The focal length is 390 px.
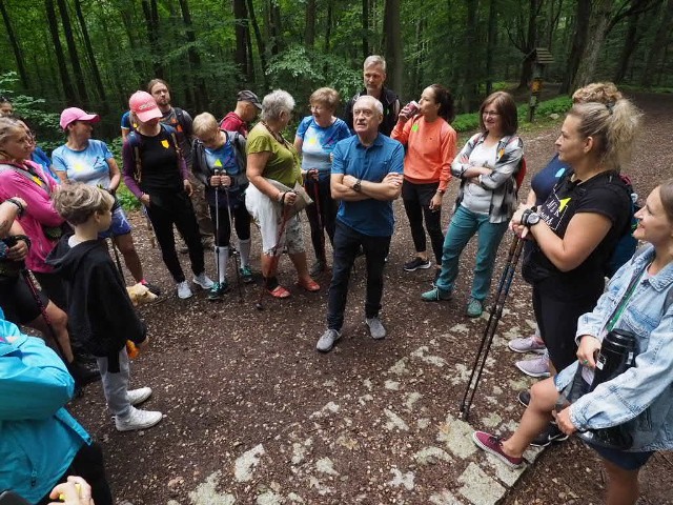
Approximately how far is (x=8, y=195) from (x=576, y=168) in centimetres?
388

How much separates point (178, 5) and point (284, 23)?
5.50 m

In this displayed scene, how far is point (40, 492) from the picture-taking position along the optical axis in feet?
5.22

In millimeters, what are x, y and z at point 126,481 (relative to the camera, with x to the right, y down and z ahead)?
(-1390, 1516, 2561)

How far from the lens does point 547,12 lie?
97.6 ft

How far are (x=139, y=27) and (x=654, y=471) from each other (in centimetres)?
2187

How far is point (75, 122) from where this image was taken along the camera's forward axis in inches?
153

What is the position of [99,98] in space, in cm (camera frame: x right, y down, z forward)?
(-1347, -875, 2195)

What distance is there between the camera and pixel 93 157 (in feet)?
13.7

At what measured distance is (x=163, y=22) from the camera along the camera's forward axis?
47.7 ft

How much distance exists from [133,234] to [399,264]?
4.74 meters

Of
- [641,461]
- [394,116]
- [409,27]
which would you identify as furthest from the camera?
[409,27]

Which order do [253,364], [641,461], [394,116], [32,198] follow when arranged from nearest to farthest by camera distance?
1. [641,461]
2. [32,198]
3. [253,364]
4. [394,116]

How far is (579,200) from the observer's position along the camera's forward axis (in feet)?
6.88

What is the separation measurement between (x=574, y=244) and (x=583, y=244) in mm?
39

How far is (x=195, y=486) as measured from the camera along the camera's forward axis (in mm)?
2492

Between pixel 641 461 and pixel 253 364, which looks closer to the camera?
pixel 641 461

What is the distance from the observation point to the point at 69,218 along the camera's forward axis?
94.5 inches

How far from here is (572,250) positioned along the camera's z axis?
2070 mm

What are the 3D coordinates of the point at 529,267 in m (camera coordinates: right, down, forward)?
(1.26, 0.10, 2.52)

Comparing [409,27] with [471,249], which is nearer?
[471,249]

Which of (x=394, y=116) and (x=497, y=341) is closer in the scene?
(x=497, y=341)

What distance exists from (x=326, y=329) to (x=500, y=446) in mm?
1888
